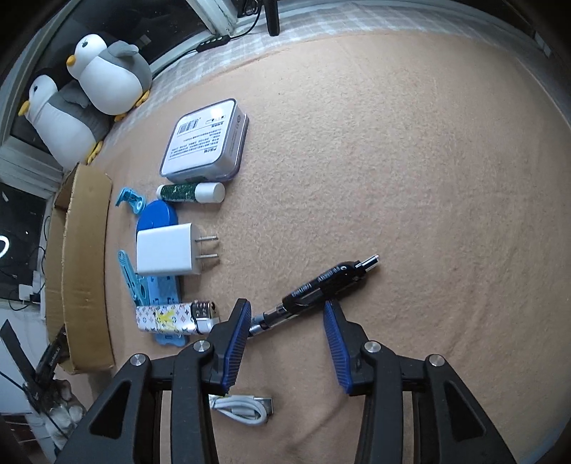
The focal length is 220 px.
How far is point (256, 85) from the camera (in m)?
0.178
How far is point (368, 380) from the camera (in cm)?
6.3
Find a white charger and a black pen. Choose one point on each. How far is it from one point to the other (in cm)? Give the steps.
White charger: pixel (167, 253), depth ≈ 13.5 cm
Black pen: pixel (321, 285), depth ≈ 11.7 cm
Difference across the image ≈ 10.1 cm
Depth difference = 13.5 - 11.7 = 1.8 cm
Distance = √(difference across the image² + depth difference²) = √(10.1² + 1.8²) = 10.3 cm
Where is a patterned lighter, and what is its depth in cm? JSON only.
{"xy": [175, 317], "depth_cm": 13.9}
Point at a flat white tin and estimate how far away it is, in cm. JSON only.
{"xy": [205, 139], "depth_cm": 14.7}
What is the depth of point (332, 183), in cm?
13.7
